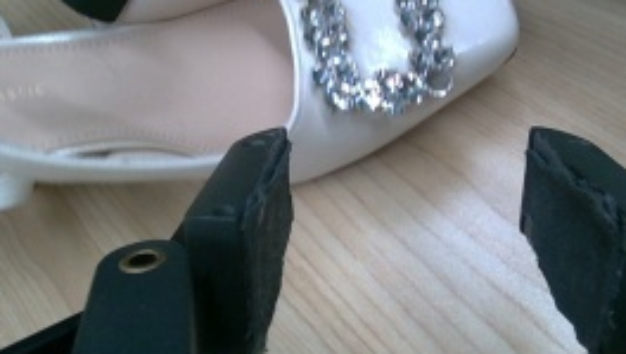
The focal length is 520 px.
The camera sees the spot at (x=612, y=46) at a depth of 16.9 centimeters.
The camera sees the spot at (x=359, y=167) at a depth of 18.1 centimeters.
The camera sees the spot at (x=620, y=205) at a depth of 6.8 centimeters.
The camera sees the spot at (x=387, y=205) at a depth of 17.2 centimeters.
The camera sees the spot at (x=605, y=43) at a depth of 17.1 centimeters.
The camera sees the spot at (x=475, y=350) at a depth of 14.4 centimeters.
